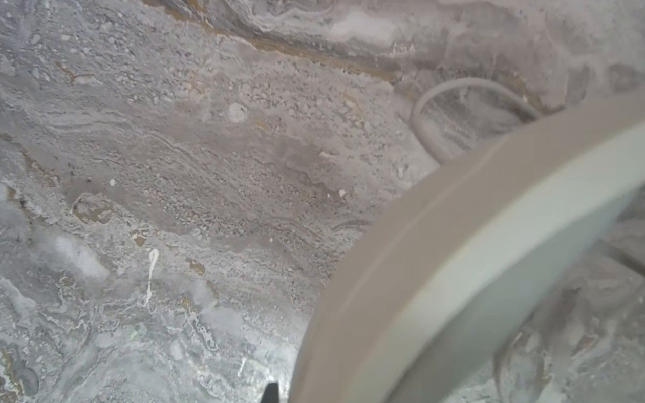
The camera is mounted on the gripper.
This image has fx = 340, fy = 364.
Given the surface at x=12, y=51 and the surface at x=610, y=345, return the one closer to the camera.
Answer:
the surface at x=12, y=51
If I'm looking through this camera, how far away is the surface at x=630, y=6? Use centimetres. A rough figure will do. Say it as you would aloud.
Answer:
twenty-one centimetres
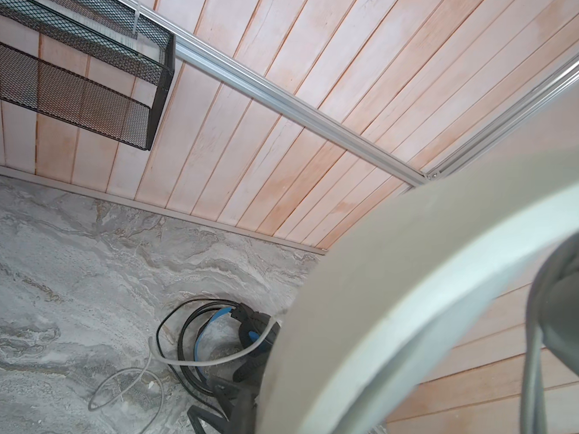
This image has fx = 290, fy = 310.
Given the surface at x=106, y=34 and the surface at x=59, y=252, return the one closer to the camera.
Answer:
the surface at x=106, y=34
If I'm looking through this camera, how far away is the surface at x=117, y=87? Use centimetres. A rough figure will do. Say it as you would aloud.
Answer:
fifty-two centimetres
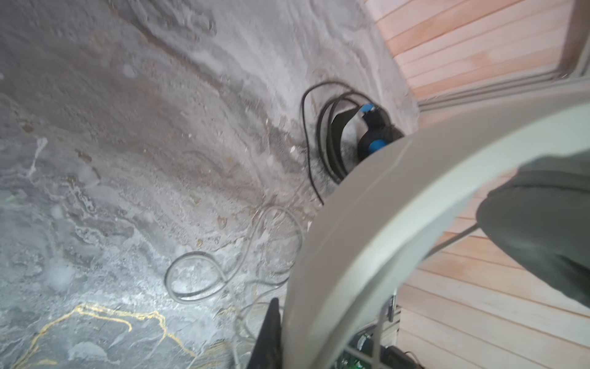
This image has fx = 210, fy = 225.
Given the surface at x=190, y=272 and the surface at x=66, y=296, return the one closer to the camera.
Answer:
the surface at x=66, y=296
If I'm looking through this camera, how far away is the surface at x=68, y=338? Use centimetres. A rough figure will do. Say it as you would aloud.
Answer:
seventeen centimetres
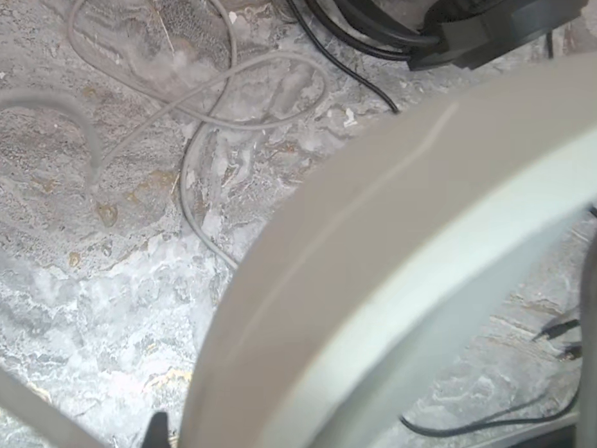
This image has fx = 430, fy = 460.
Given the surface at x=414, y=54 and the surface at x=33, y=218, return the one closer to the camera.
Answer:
the surface at x=33, y=218
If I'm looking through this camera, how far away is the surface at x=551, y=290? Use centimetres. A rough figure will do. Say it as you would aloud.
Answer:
forty-eight centimetres
